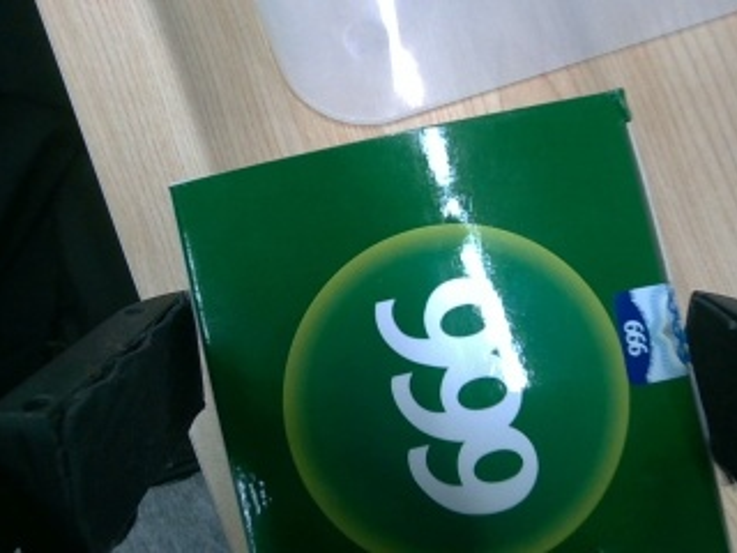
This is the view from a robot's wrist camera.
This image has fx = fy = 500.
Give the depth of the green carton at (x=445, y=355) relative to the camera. Roughly 79 millimetres from the viewpoint.
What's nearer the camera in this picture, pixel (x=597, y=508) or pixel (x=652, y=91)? Pixel (x=597, y=508) is nearer the lens.
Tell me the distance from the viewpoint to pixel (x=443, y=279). It's roughly 79 millimetres from the lens.
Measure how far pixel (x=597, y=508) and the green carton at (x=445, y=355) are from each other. Straight line: 34 millimetres.
